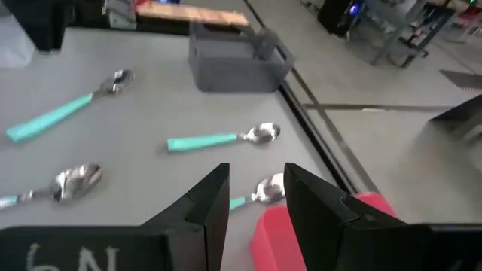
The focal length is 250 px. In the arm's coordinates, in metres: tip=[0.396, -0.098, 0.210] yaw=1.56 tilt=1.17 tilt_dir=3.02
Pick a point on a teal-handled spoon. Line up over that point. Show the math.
Teal-handled spoon: pixel (268, 194)
Where the gripper would land: below the image
Error right in the image ≈ 0.082 m
Error up in the image ≈ 0.121 m
Image right, in the arm's axes = (cos(yaw), sin(yaw)) = (cos(1.56), sin(1.56)) = (0.011, 1.000)
Image up, in the arm's axes = (-sin(yaw), cos(yaw)) = (-1.000, 0.011)
Move = error right × image right + error up × image up = 0.082 × (0.011, 1.000) + 0.121 × (-1.000, 0.011) = (-0.120, 0.083) m
Goal = tip + move = (0.396, -0.098) + (-0.120, 0.083) = (0.276, -0.015) m
Distance to move = √((-0.120)² + 0.083²) = 0.146 m
Lined up already (within 0.02 m)? 0.146 ≥ 0.02, so no
